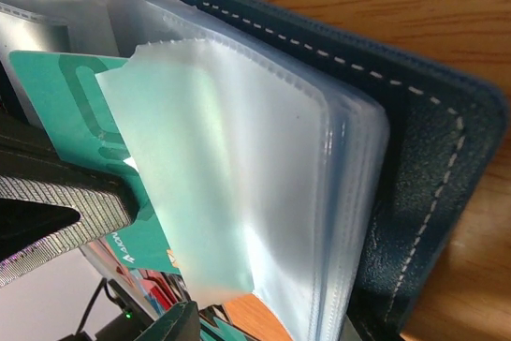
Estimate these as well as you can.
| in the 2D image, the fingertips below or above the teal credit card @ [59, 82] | Below. |
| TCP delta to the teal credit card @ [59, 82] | 5.0 cm left; 5.7 cm up; 1.8 cm forward. |
